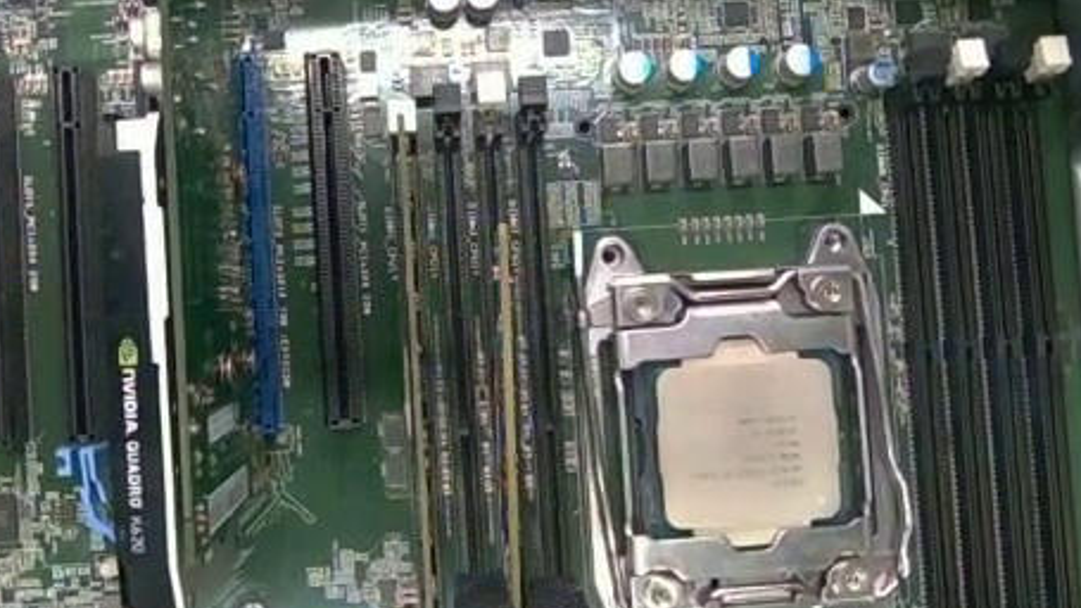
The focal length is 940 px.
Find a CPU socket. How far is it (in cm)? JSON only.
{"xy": [742, 480], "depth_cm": 22.5}
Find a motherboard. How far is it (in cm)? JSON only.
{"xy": [331, 290], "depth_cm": 22.9}
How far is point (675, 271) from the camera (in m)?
0.23
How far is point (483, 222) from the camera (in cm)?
23.2
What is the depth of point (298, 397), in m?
0.23
